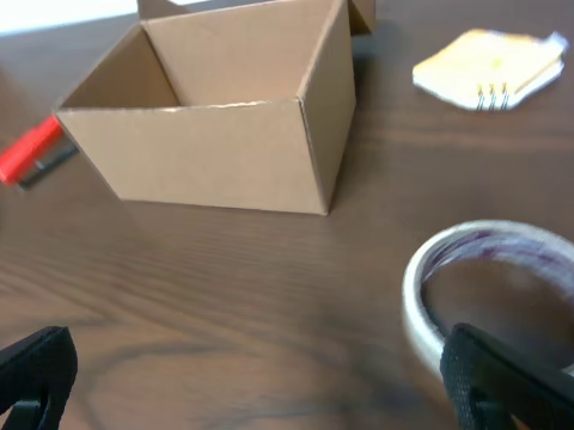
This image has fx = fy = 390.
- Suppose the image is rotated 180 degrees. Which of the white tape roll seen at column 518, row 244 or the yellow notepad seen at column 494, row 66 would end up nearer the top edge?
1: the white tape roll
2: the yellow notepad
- 1
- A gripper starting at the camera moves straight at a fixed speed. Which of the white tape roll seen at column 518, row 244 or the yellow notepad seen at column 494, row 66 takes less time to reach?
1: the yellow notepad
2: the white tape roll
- 2
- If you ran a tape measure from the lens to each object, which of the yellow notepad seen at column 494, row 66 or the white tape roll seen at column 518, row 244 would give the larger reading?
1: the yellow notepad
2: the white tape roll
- 1
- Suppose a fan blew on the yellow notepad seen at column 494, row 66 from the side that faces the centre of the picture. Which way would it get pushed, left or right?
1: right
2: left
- 1
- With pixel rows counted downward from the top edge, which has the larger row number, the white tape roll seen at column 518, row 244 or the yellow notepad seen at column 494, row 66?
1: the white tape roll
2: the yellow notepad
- 1
